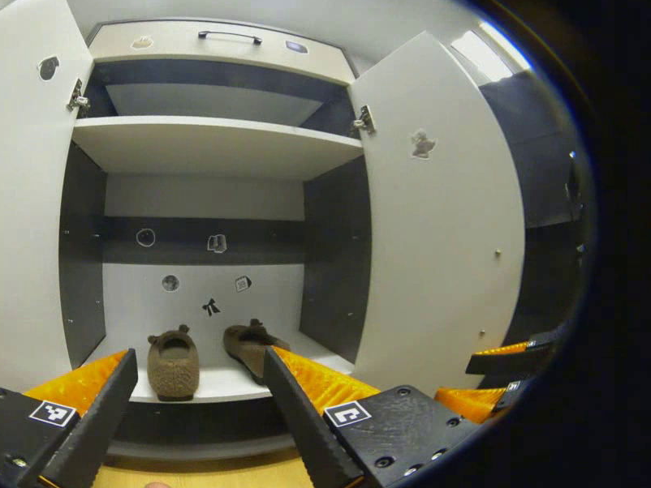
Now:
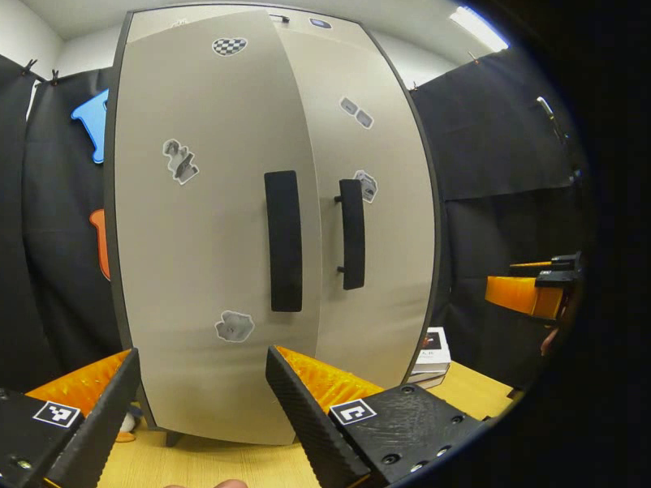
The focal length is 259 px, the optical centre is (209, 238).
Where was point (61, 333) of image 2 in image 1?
hidden
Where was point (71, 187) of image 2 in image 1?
hidden
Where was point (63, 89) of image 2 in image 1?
hidden
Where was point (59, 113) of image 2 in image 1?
hidden
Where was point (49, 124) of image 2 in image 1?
hidden
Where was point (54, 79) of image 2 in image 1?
hidden
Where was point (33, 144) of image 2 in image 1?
hidden
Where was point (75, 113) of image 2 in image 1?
hidden
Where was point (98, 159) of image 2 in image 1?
hidden
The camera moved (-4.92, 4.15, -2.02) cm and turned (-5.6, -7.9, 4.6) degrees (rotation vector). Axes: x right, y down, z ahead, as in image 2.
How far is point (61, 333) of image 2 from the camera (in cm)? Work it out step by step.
Match in image 1: hidden, so can't triangulate
Depth by eye ≈ 85.2 cm
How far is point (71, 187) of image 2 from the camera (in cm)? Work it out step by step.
Match in image 1: hidden, so can't triangulate
Depth by eye ≈ 82.4 cm
